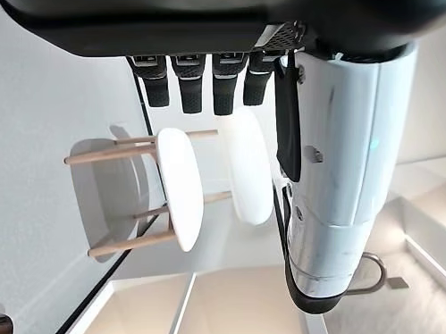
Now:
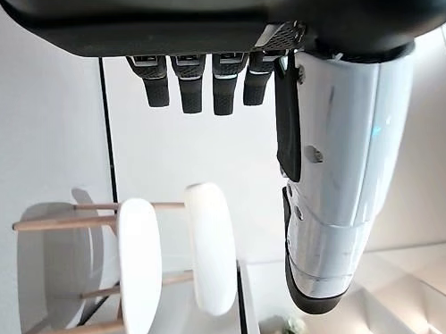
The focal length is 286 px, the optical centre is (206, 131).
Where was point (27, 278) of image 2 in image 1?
[85, 203]
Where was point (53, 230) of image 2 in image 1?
[100, 163]
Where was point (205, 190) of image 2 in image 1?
[236, 114]
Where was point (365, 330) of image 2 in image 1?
[400, 234]
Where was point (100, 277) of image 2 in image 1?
[148, 200]
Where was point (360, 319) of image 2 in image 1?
[396, 223]
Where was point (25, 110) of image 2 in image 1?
[50, 51]
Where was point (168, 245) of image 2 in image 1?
[206, 170]
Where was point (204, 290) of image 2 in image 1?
[243, 205]
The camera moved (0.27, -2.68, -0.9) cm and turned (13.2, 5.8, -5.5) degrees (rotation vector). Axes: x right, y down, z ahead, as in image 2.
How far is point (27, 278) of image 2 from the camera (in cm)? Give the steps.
Match in image 1: (85, 203)
Lens distortion: small
Without the rotation = (85, 203) rotated by (-13.2, -5.8, 5.5) degrees = (25, 269)
Parallax in y = 269 - 278 = -9 px, too small to triangulate
Estimated depth: about 82.9 cm
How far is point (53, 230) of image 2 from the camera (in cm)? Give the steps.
Match in image 1: (100, 163)
Lens distortion: small
Without the rotation = (100, 163) rotated by (-13.2, -5.8, 5.5) degrees = (53, 223)
Parallax in y = 223 - 230 = -7 px, too small to triangulate
Estimated depth: about 97.8 cm
